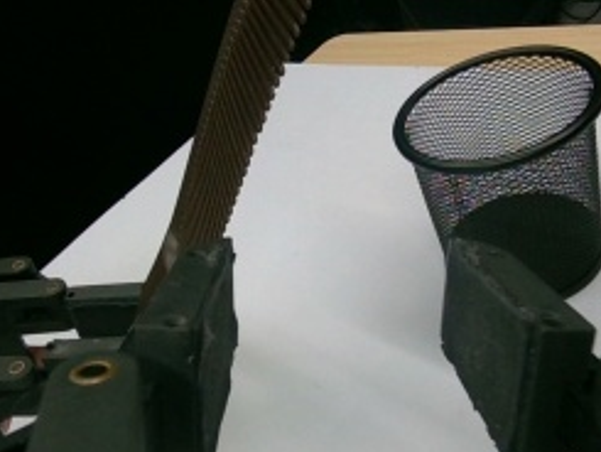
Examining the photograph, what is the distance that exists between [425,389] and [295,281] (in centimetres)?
12.2

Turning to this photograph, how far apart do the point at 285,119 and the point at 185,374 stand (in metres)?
0.467

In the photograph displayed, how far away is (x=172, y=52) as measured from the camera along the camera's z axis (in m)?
1.318

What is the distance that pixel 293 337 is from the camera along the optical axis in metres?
0.318

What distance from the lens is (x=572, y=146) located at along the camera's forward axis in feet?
0.696

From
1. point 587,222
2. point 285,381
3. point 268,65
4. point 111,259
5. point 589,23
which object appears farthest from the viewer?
point 589,23

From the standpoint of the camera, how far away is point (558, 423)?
0.075 meters

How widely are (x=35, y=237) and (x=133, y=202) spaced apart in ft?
2.552

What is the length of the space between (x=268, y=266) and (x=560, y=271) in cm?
19.0

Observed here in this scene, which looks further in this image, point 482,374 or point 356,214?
point 356,214

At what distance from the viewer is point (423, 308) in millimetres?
296

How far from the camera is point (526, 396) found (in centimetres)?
7.4

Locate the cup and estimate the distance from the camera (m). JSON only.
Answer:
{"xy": [513, 163], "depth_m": 0.206}

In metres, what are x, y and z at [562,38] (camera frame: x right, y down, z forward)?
(0.227, -0.162, 0.468)

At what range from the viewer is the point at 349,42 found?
25.12 inches

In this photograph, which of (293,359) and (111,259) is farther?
(111,259)

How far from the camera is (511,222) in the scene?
0.233m

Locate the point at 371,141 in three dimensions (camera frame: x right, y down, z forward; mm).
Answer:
(58, -69, 438)
